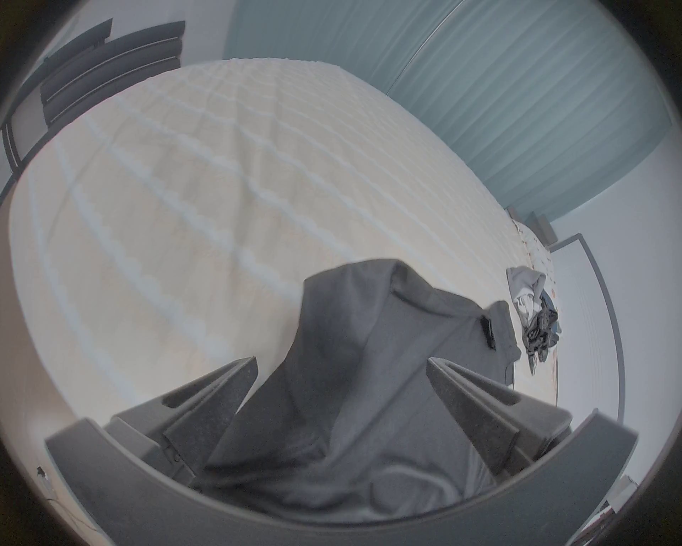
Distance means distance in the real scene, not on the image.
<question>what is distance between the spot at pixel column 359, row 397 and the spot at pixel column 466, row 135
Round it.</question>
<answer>Around 64 inches.</answer>
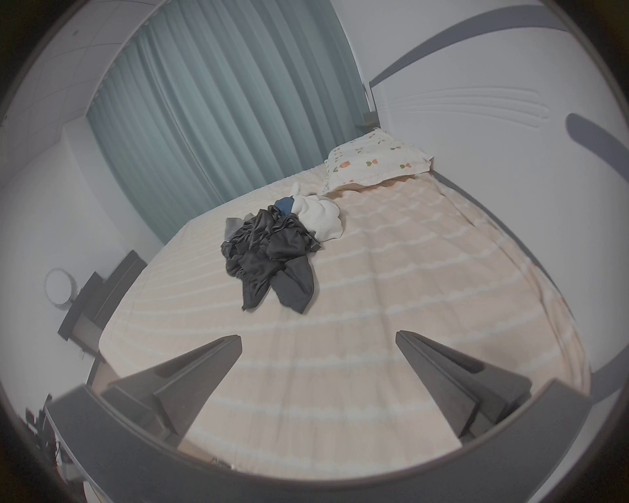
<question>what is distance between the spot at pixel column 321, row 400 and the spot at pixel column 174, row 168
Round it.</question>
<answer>Around 94 inches.</answer>
